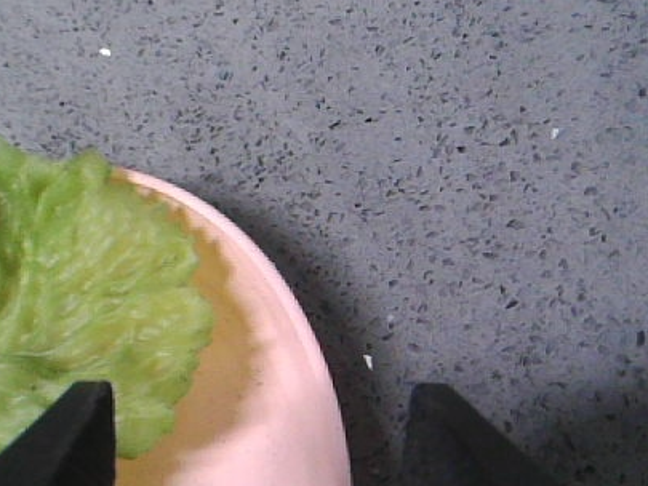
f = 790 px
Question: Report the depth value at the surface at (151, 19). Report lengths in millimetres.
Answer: 284 millimetres

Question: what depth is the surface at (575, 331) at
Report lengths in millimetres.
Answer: 186 millimetres

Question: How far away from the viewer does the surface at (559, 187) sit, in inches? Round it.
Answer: 8 inches

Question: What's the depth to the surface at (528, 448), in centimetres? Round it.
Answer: 18 centimetres

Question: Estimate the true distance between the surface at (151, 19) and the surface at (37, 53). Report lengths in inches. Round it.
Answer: 2 inches

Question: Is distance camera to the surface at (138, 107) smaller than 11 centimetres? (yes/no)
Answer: no

